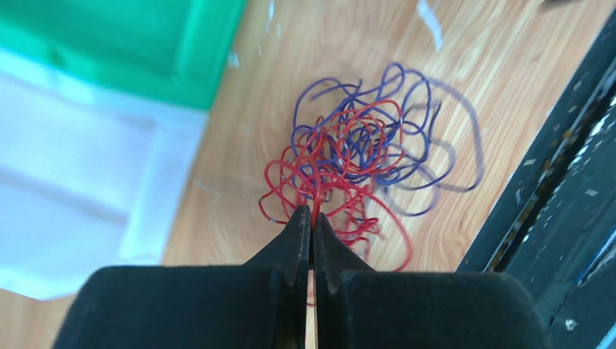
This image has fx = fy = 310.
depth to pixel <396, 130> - 228 mm.
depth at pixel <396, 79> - 219 mm.
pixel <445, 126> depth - 228 mm.
